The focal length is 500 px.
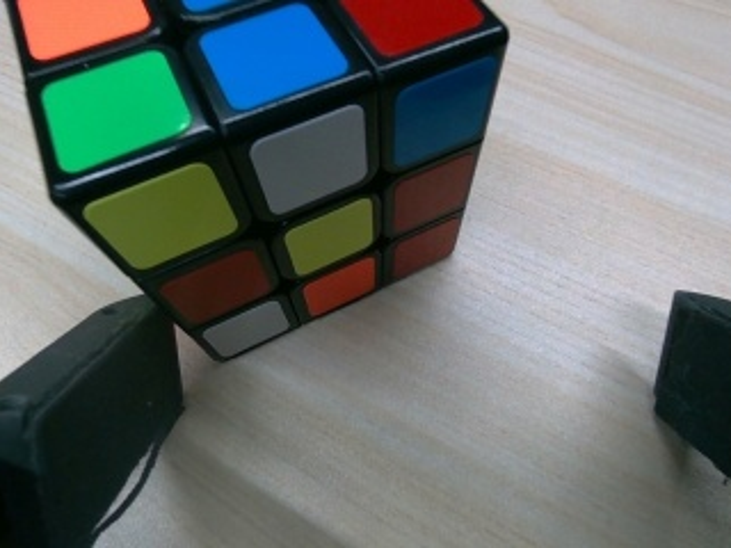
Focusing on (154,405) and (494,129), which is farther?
(494,129)

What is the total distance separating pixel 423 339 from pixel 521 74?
0.276 feet

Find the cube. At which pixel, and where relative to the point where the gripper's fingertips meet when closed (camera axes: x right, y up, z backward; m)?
(266, 160), offset (-0.021, 0.019, 0.057)

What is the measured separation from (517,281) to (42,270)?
0.107 metres

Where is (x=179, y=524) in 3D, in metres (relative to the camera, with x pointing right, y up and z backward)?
(-0.033, -0.045, -0.089)

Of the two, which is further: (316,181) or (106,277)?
(106,277)

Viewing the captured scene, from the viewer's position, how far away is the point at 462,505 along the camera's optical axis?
9.0cm

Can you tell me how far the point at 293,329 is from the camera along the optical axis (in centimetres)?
10.6

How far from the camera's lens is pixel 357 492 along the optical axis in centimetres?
9.1

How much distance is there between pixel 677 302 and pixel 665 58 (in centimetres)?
9.7

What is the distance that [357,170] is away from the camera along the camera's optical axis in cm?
6.3

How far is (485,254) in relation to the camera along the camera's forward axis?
0.113 m

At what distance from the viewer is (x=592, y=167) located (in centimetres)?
12.3

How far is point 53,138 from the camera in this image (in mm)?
49

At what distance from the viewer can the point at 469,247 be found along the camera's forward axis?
0.113 metres

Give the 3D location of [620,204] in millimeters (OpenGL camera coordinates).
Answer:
(61, 17, -118)

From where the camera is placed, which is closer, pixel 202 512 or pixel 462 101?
pixel 462 101

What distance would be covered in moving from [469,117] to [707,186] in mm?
89
